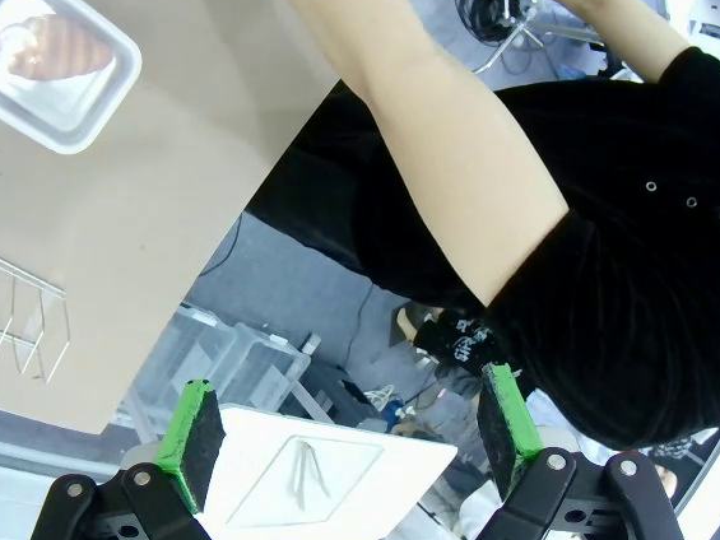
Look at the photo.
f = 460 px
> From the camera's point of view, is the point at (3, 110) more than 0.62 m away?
no
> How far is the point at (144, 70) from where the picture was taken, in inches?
It's about 17.7 in away.
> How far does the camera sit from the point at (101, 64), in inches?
Approximately 15.7 in.
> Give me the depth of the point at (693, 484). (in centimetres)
334.7 cm from the camera.
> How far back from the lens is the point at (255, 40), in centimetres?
Estimated at 51.7 cm.
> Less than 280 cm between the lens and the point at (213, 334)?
yes
